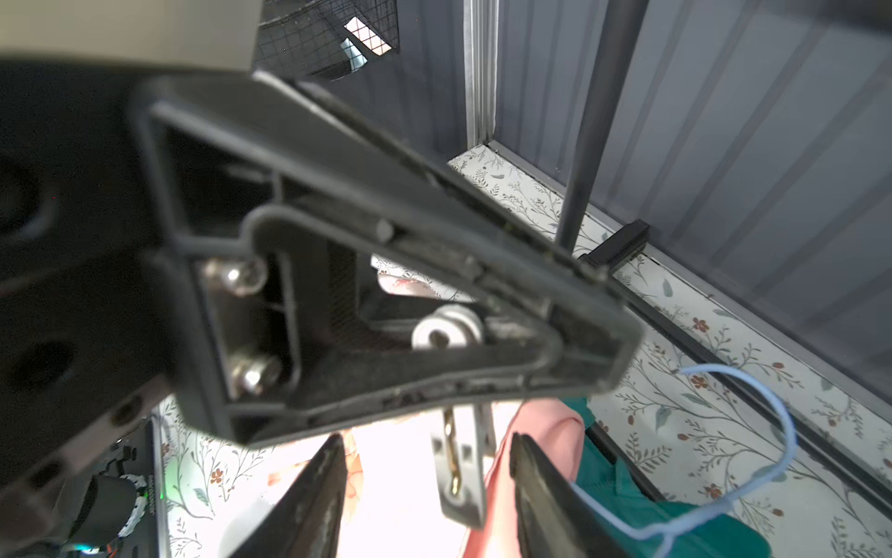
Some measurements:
Distance from the claw tips to the whitish-grey plastic clothespin at pixel [460, 474] is estimated at 0.8 in.
